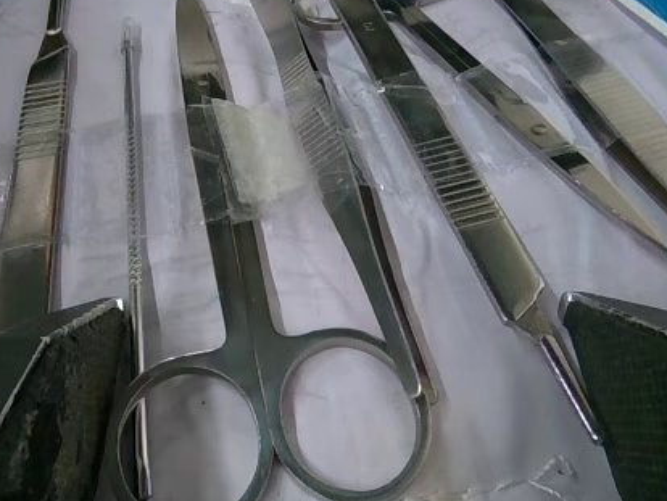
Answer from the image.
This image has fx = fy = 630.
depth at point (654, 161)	5.0 in
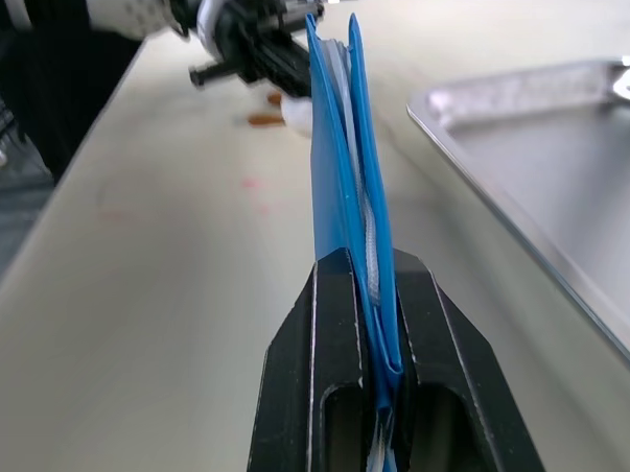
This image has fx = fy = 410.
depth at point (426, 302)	2.7 in
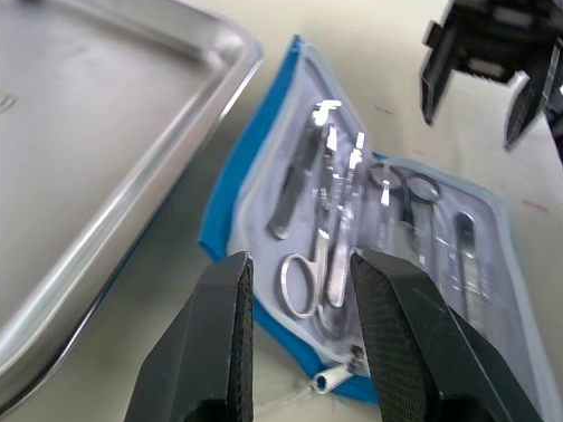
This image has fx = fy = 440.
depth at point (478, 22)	10.0 in
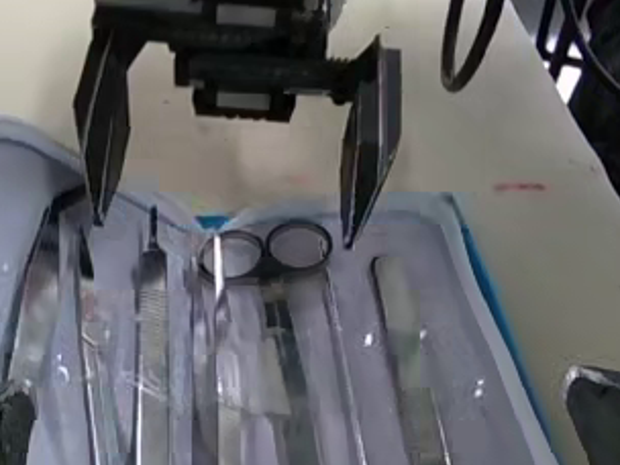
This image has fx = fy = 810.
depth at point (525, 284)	11.0 in
